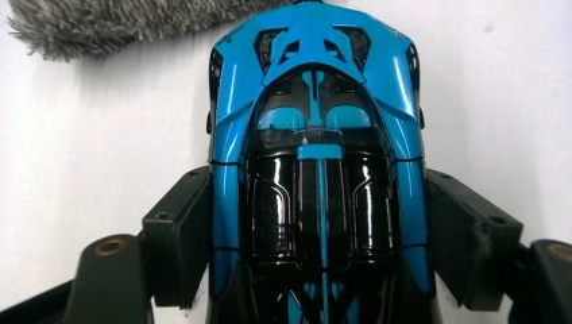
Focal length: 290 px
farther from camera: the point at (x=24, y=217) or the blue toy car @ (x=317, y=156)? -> the point at (x=24, y=217)
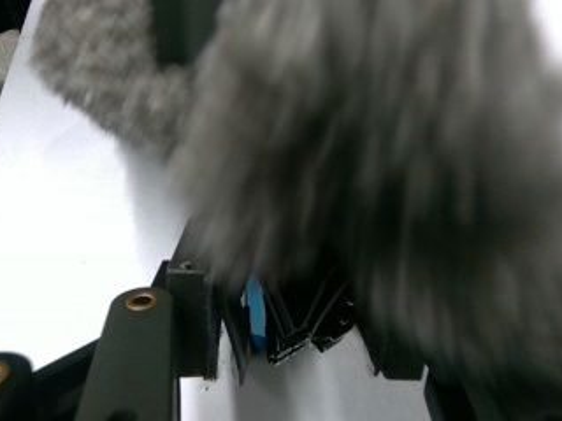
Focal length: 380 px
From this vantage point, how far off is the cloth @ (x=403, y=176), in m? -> 0.051 meters
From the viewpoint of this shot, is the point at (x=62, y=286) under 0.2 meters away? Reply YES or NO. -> YES
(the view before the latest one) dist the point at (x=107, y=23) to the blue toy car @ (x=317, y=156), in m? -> 0.088 meters
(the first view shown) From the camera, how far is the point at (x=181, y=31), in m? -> 0.112 meters
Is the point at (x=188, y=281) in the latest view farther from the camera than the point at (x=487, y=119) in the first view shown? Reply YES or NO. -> NO
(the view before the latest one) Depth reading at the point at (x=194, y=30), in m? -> 0.116 meters
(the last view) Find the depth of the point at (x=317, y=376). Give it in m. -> 0.117 meters
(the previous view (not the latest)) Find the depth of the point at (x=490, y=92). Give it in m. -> 0.113 meters
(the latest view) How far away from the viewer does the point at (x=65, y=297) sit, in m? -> 0.126 meters
